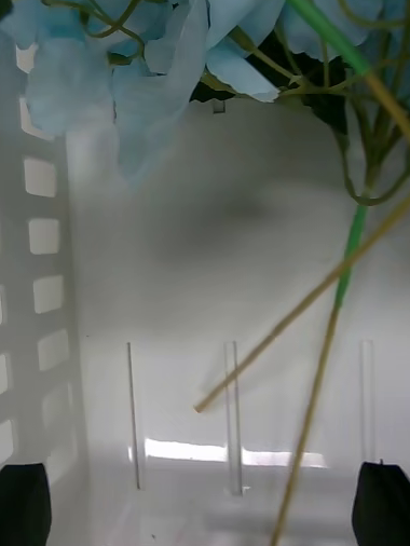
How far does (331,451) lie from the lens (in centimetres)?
19.1

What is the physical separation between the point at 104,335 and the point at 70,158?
0.282ft

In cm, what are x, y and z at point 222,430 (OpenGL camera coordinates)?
(0.8, -7.3, -19.9)

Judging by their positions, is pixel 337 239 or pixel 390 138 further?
pixel 337 239

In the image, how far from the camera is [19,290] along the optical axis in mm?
166

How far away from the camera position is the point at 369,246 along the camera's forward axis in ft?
0.572

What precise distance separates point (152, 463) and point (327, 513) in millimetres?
84

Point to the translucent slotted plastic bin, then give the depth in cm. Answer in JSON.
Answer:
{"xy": [13, 278], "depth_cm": 16.3}

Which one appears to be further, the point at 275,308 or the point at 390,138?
the point at 275,308

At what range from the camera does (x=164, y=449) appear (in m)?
0.204

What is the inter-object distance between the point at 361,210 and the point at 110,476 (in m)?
0.172

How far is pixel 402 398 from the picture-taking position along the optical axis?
0.602ft

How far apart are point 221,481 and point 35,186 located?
15.9 cm

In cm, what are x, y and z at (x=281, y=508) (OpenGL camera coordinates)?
(3.5, -10.9, -19.6)

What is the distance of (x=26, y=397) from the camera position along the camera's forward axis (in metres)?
0.169

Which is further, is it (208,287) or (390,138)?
(208,287)

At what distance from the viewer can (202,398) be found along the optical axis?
199 mm

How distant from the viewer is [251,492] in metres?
0.199
